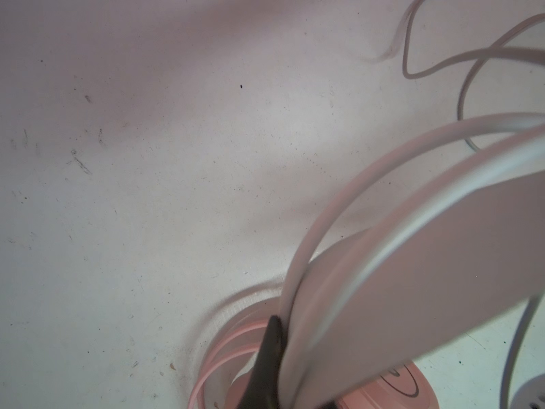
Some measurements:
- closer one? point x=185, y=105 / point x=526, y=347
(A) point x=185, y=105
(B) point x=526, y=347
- A
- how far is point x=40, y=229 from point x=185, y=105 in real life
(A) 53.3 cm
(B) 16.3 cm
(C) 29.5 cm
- B
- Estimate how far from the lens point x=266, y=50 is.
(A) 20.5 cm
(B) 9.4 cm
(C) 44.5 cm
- A
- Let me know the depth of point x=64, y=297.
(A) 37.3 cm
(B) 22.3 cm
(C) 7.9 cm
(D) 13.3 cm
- B
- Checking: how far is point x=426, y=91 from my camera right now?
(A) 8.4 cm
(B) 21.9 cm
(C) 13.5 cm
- B
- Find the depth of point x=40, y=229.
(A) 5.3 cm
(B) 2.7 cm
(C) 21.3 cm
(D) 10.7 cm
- C
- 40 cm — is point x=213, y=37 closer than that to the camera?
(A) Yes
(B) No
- A
